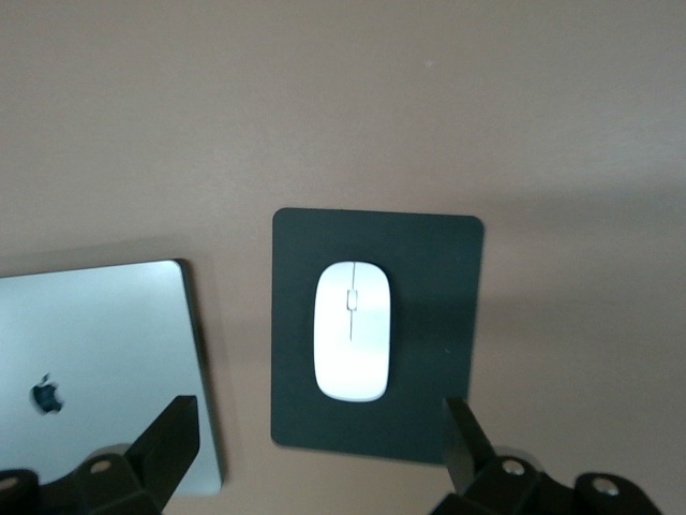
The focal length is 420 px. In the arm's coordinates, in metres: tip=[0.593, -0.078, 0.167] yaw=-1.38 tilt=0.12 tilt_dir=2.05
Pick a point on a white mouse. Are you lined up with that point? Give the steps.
White mouse: at (352, 330)
Going straight down, the gripper lands at: (357, 319)
Error right in the picture: about -0.004 m
Error up in the picture: about -0.009 m
Picture right, in the arm's axes = (cos(yaw), sin(yaw)) = (cos(-1.38), sin(-1.38)) = (0.190, -0.982)
Picture up, in the arm's axes = (-sin(yaw), cos(yaw)) = (0.982, 0.190)
Move = error right * picture right + error up * picture up = -0.004 * (0.190, -0.982) + (-0.009) * (0.982, 0.190) = (-0.010, 0.002) m
New position = tip + move = (0.593, -0.078) + (-0.010, 0.002) = (0.583, -0.076) m
Length of the move = sqrt((-0.010)^2 + 0.002^2) = 0.010 m
Lined up (within 0.02 m)? 0.010 < 0.02, so yes
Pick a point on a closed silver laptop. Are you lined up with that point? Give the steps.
Closed silver laptop: at (97, 354)
Going straight down, the gripper lands at: (357, 319)
Error right in the picture: about -0.227 m
Error up in the picture: about -0.039 m
Picture right, in the arm's axes = (cos(yaw), sin(yaw)) = (cos(-1.38), sin(-1.38)) = (0.190, -0.982)
Picture up, in the arm's axes = (-sin(yaw), cos(yaw)) = (0.982, 0.190)
Move = error right * picture right + error up * picture up = -0.227 * (0.190, -0.982) + (-0.039) * (0.982, 0.190) = (-0.081, 0.216) m
New position = tip + move = (0.593, -0.078) + (-0.081, 0.216) = (0.512, 0.138) m
Length of the move = sqrt((-0.081)^2 + 0.216^2) = 0.231 m
Lined up (within 0.02 m)? 0.231 >= 0.02, so no
